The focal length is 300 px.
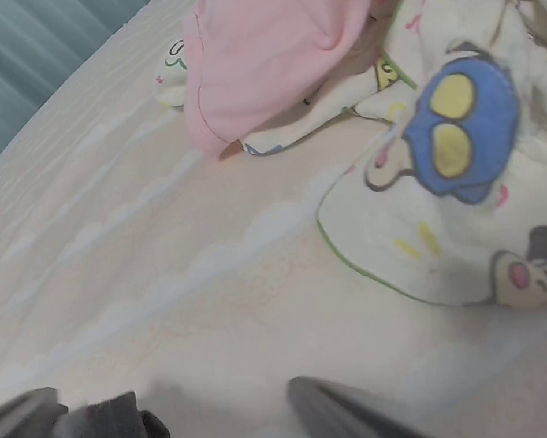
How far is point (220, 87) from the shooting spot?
14.6cm

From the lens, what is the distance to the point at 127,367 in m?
0.11

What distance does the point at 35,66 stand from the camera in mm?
969

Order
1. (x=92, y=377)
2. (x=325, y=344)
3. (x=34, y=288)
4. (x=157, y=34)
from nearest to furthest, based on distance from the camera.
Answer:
(x=325, y=344)
(x=92, y=377)
(x=34, y=288)
(x=157, y=34)

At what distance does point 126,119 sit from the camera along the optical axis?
26.4cm

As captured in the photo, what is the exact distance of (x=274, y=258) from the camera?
11.6 cm

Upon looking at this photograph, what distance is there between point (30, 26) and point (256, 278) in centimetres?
148.0

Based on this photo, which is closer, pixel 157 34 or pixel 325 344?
pixel 325 344

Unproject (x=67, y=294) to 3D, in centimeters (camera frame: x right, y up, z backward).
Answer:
(-12.8, -4.9, -15.6)

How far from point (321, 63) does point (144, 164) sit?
0.451ft

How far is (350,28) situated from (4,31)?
1.50 metres

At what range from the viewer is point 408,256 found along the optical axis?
7.9 cm

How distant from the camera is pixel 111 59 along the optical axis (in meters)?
0.53

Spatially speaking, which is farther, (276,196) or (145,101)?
(145,101)

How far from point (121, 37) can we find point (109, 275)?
75.6cm

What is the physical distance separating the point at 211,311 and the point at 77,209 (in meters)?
0.18

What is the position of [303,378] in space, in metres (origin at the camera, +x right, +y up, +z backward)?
(0.011, -0.047, -0.086)

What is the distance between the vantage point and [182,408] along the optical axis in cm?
9.3

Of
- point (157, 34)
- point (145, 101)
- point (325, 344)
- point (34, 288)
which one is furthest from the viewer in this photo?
point (157, 34)

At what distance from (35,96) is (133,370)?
153.3 centimetres

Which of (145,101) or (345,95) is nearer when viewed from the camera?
(345,95)

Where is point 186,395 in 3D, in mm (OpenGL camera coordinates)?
(-28, -65, -96)

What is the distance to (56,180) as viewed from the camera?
0.28m
